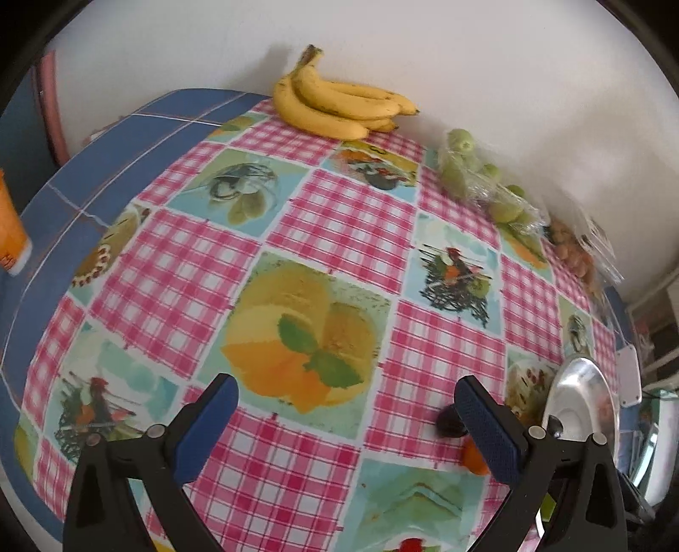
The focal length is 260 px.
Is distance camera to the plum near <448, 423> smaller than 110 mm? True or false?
false
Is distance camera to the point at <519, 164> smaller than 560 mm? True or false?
true
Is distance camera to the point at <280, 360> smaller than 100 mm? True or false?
false
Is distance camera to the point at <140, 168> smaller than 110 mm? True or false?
false
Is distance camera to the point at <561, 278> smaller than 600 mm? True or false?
true
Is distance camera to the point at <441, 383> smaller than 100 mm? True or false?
false
